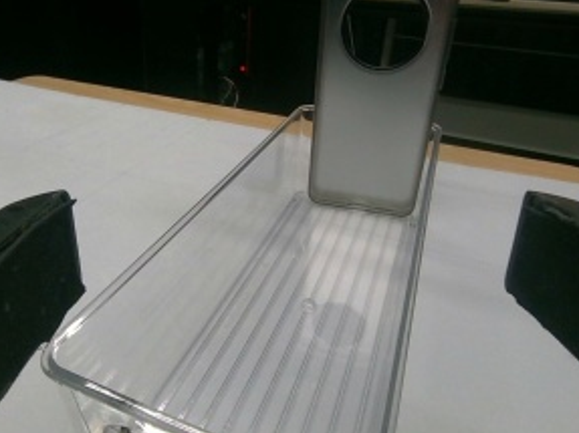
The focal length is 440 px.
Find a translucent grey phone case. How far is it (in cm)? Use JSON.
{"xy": [374, 99], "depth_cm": 29.4}
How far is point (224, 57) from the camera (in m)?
2.07
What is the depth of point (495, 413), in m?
0.20
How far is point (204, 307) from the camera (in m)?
0.23
